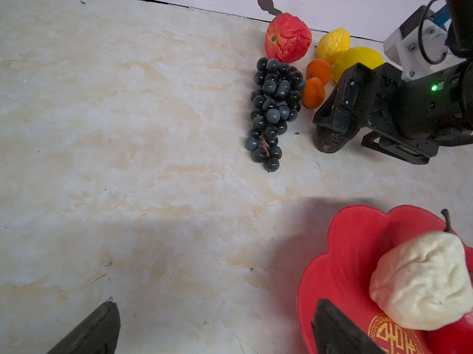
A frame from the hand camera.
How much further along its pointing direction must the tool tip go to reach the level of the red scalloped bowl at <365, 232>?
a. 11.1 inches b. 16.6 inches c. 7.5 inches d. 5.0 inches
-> d
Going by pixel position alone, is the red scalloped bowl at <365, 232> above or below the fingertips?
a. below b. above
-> b
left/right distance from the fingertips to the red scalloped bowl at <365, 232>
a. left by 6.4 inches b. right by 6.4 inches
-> b
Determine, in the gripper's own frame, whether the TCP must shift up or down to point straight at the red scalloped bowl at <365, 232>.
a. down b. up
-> a
